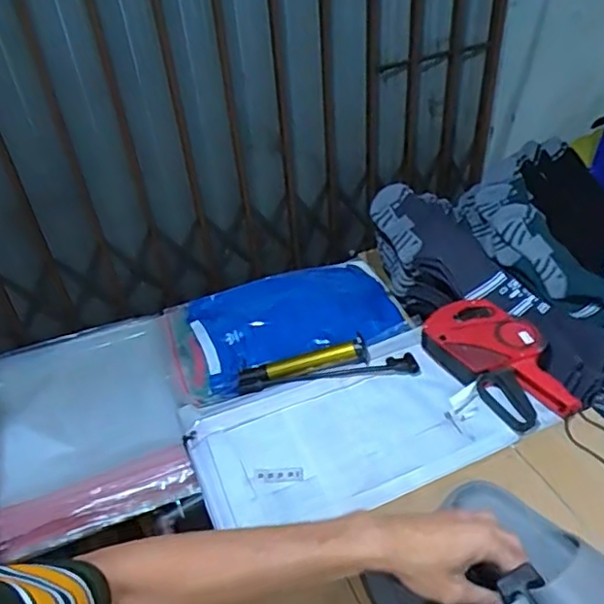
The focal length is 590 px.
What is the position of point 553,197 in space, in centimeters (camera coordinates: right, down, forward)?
(47.6, -19.8, 112.5)

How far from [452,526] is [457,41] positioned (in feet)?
5.974

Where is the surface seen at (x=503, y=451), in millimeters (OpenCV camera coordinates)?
(245, 181, 721)

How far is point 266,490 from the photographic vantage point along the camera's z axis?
71.3 cm

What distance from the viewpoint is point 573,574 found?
51.0cm

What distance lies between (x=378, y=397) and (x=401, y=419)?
46 millimetres

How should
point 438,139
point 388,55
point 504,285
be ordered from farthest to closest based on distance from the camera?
point 438,139
point 388,55
point 504,285

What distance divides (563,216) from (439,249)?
29.9cm

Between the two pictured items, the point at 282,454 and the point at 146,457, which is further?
the point at 146,457

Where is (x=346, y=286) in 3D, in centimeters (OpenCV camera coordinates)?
(7.6, -2.6, 101.7)

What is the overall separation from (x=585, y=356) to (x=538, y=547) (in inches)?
12.66

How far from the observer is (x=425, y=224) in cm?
106.1

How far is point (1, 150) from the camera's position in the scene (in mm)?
1533

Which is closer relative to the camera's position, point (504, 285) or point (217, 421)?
point (217, 421)

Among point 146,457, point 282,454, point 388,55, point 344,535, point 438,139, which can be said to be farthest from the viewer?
point 438,139

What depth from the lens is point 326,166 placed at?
7.052ft

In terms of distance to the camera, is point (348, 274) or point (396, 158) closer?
point (348, 274)

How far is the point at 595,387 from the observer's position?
2.663 feet

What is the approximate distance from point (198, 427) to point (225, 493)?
10.4 centimetres

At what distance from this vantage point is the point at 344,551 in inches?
19.96

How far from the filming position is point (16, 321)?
72.21 inches

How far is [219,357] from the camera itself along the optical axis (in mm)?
961

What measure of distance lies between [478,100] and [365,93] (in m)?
0.399
